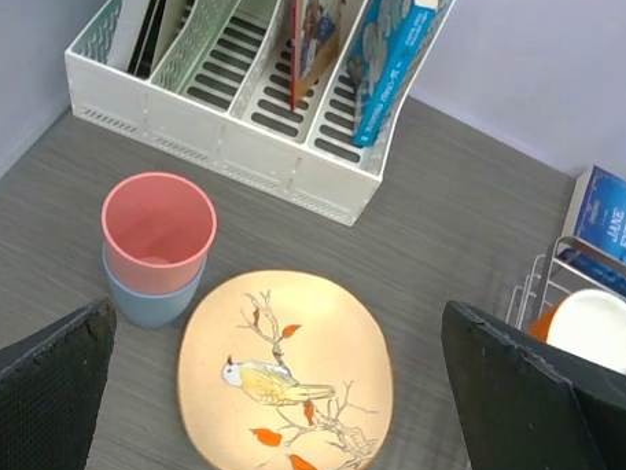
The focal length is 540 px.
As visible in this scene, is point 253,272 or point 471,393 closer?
point 471,393

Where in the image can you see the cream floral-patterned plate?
(283, 375)

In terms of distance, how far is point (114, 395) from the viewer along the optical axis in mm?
445

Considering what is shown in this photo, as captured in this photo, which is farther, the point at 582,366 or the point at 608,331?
the point at 608,331

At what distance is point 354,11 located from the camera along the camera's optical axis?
0.67 m

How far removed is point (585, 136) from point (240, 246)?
467 millimetres

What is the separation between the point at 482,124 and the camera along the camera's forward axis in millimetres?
733

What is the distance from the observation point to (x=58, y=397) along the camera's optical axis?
10.9 cm

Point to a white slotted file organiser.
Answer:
(268, 55)

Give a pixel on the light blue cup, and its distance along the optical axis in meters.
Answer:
[146,300], 0.400 meters

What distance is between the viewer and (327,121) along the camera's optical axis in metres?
0.66

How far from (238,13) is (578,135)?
46.4cm

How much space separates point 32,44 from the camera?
1.618 feet

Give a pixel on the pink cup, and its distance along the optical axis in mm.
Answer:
[158,221], 427 mm

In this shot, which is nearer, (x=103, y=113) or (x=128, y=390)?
(x=128, y=390)

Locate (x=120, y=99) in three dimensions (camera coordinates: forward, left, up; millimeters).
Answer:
(529, 191, 133)

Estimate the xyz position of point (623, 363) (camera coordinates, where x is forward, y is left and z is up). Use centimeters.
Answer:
(37.4, -21.5, -8.9)

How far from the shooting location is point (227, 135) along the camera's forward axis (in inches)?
20.83

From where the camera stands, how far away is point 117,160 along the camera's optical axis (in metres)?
0.56

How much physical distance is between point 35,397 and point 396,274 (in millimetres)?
506

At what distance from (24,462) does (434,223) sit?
0.57 meters
